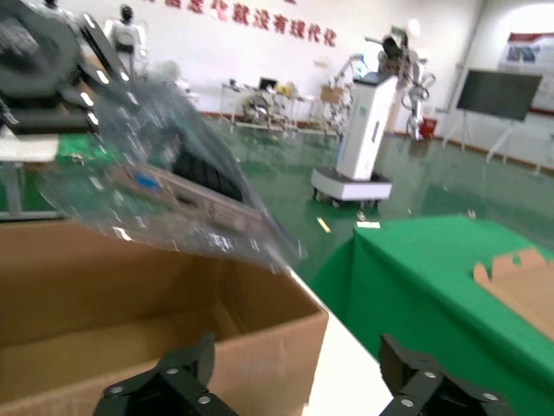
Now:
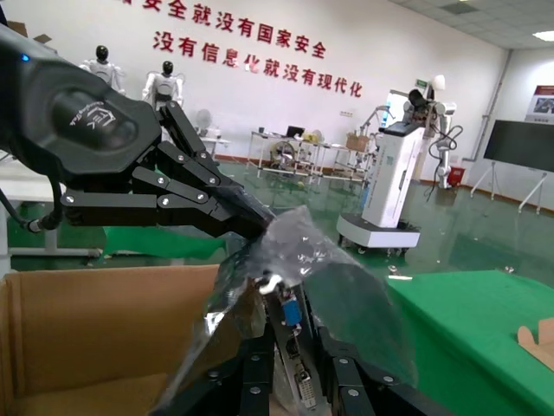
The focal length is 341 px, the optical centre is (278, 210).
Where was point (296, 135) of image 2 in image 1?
[268, 87]
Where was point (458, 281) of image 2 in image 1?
[423, 226]
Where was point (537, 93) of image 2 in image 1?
[510, 40]
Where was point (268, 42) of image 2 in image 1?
out of view
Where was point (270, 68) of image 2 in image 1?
[239, 15]
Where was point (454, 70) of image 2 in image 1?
[429, 16]
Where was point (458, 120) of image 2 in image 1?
[432, 71]
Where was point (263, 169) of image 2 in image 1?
[236, 124]
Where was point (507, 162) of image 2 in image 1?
[478, 112]
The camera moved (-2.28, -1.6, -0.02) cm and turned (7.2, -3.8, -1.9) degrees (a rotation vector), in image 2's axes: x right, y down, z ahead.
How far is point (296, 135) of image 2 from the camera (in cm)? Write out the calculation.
Same point in image 1: (268, 87)
Lens distortion: small
Corrected for the turn = (268, 87) rotated by (-7.2, 3.8, 1.9) degrees = (294, 134)
Shift in x = 294 − 296 = -2 px, too small to triangulate
Depth by eye ≈ 533.7 cm
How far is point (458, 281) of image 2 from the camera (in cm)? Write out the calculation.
Same point in image 1: (423, 226)
Lens distortion: small
Corrected for the turn = (423, 226) rotated by (-7.2, 3.8, 1.9) degrees = (452, 276)
Shift in x = 452 − 458 = -6 px, too small to triangulate
Depth by eye ≈ 102.0 cm
